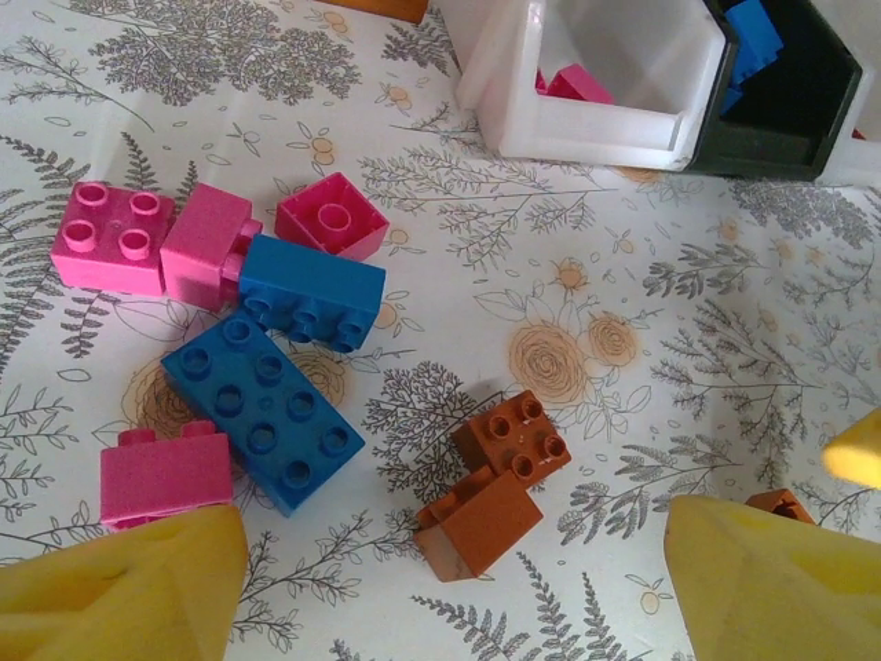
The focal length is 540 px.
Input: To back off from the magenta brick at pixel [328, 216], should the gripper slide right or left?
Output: Right
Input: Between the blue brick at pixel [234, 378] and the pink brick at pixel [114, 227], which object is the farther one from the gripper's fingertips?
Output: The pink brick
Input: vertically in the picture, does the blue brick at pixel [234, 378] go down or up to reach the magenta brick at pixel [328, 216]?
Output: Up
